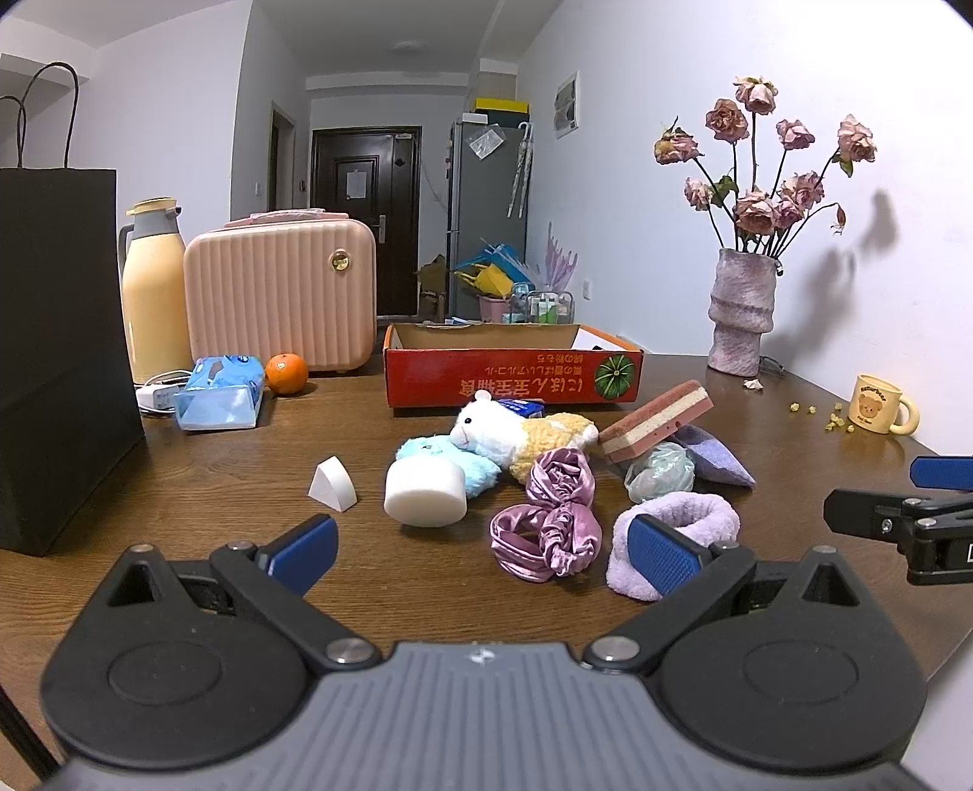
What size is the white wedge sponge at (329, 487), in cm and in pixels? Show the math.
Physical span: about 4.3 cm
Opposite edges: (317, 466), (344, 511)
Apparent span = sqrt((344 - 317)^2 + (511 - 466)^2) = 52 px
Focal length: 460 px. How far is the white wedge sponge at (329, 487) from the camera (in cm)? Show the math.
Distance from the camera = focal length * physical span / apparent span = 460 * 4.3 / 52 = 38.0 cm
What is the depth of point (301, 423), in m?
0.512
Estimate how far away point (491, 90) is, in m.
3.219
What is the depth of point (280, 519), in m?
0.338
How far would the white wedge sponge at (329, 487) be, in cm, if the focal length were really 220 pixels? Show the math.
Distance from the camera = focal length * physical span / apparent span = 220 * 4.3 / 52 = 18.2 cm
